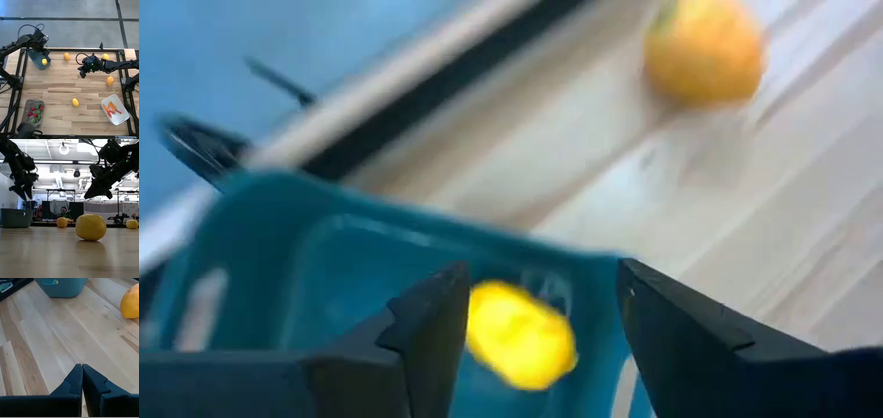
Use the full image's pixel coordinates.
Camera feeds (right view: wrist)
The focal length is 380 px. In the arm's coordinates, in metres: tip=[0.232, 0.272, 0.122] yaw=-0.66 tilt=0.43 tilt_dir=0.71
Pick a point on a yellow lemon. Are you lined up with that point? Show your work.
Yellow lemon: at (517, 335)
Spot straight below the gripper: (513, 258)
Gap right in the picture ≈ -0.001 m
Gap up in the picture ≈ -0.038 m
Picture right, in the arm's axes = (cos(yaw), sin(yaw)) = (cos(-0.66), sin(-0.66)) = (0.790, -0.613)
Picture up, in the arm's axes = (-sin(yaw), cos(yaw)) = (0.613, 0.790)
Move = gap right × picture right + gap up × picture up = -0.001 × (0.790, -0.613) + (-0.038) × (0.613, 0.790) = (-0.024, -0.029) m
Goal = tip + move = (0.232, 0.272) + (-0.024, -0.029) = (0.208, 0.243) m
Length of the move = √((-0.024)² + (-0.029)²) = 0.038 m
Lined up (within 0.02 m)? 0.038 ≥ 0.02, so no
